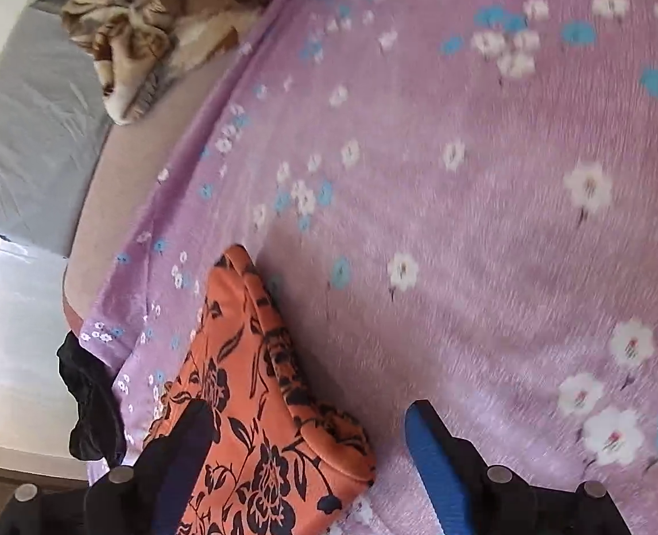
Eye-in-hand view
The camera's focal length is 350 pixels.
what depth is pixel (500, 147) at
Measure in cm. Round it. Tell me briefly.
Answer:
Estimated at 17 centimetres.
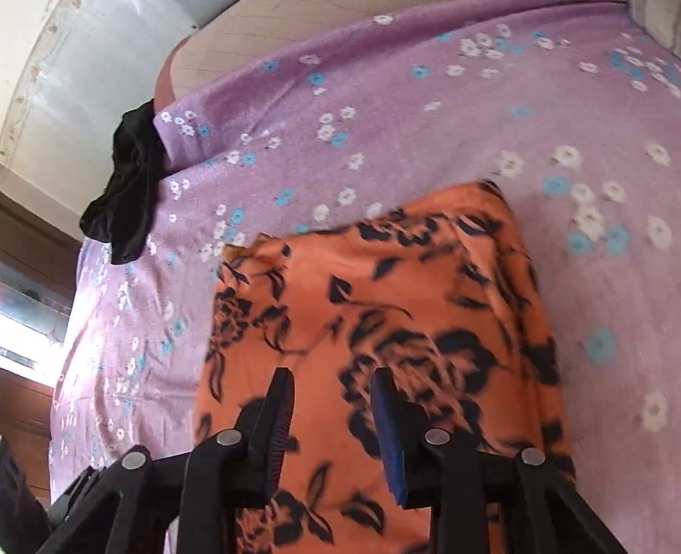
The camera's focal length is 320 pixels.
what depth is pixel (148, 315) at
Measure in cm. Round it. Tell me briefly.
Answer:
Estimated at 40 centimetres.
